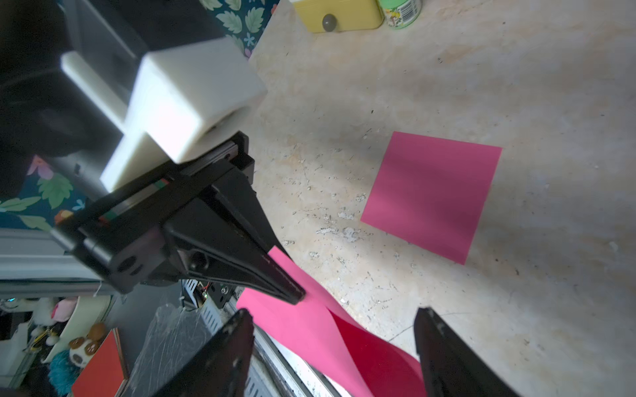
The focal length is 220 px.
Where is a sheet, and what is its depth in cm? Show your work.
Location: (310, 330)
Endpoints: (313, 367), (352, 318)
Size in pixels = √((352 − 313)² + (367 − 318)²) = 63 px
Actual size ≈ 3.5 cm
Depth = focal length × actual size / size in pixels = 220 × 3.5 / 63 = 12.2 cm
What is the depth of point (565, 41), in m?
0.274
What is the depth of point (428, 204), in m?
0.299
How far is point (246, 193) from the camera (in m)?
0.130
